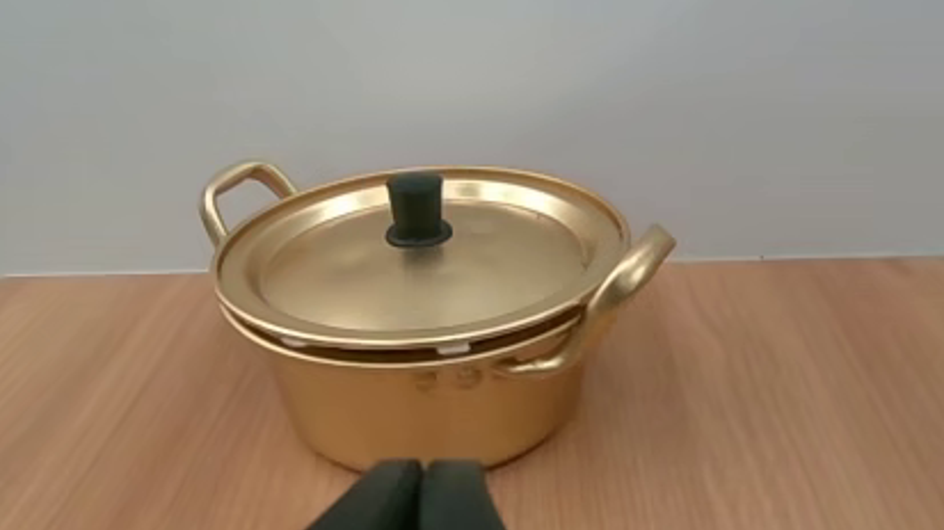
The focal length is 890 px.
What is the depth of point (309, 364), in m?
0.314
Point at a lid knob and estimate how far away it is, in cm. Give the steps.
Location: (419, 227)
Edge pixels: (414, 175), (420, 246)
Apparent size = sqrt((420 - 414)^2 + (246 - 175)^2) = 71 px
Physical size ≈ 2.9 cm
Distance from the camera = focal length * physical size / apparent size = 890 * 2.9 / 71 = 36.4 cm
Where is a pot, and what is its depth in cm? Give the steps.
Location: (428, 307)
Edge pixels: (224, 314), (611, 322)
Apparent size = sqrt((611 - 224)^2 + (322 - 314)^2) = 387 px
Physical size ≈ 14.1 cm
Distance from the camera = focal length * physical size / apparent size = 890 * 14.1 / 387 = 32.4 cm
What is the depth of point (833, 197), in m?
0.487
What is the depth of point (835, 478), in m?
0.340
